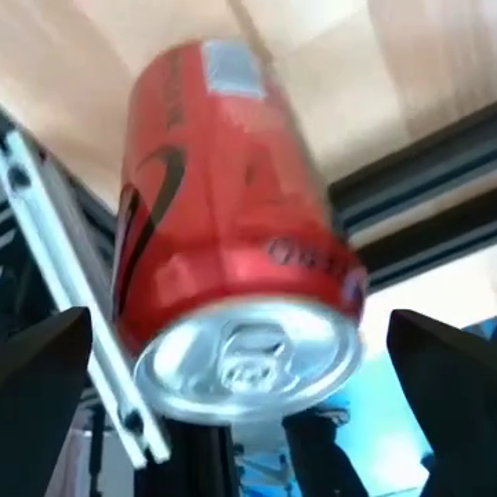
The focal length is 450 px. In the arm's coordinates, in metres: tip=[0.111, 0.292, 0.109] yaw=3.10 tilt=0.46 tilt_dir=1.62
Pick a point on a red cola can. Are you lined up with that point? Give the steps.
Red cola can: pixel (240, 276)
Going straight down, the gripper lands at: (216, 110)
Offset right in the picture: about -0.003 m
Offset up in the picture: about 0.028 m, after correcting for the viewing angle (in raw pixels, the point is below the landing spot)
Picture right, in the arm's axes = (cos(yaw), sin(yaw)) = (cos(3.10), sin(3.10)) = (-0.999, 0.042)
Picture up, in the arm's axes = (-sin(yaw), cos(yaw)) = (-0.042, -0.999)
Move = offset right * picture right + offset up * picture up = -0.003 * (-0.999, 0.042) + 0.028 * (-0.042, -0.999) = (0.002, -0.028) m
Goal = tip + move = (0.111, 0.292) + (0.002, -0.028) = (0.113, 0.264) m
Distance to move = sqrt(0.002^2 + (-0.028)^2) = 0.028 m
Lined up (within 0.02 m)? 0.028 >= 0.02, so no
